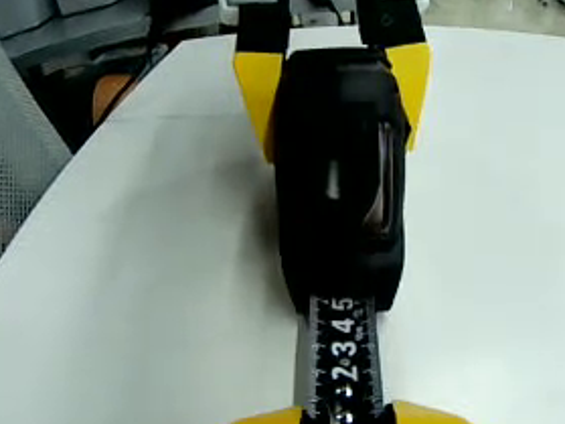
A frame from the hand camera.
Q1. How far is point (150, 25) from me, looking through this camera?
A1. Depth: 95.2 cm.

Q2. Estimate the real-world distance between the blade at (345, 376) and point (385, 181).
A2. Just about 6.3 cm.

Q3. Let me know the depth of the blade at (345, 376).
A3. The depth is 12.7 cm.

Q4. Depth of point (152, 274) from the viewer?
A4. The camera is 19.2 cm from point (152, 274).

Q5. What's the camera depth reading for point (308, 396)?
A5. It's roughly 12.3 cm from the lens.

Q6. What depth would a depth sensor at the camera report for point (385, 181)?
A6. Point (385, 181) sits about 13.4 cm away.

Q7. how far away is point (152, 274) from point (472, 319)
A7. Best guess: 14.0 cm.

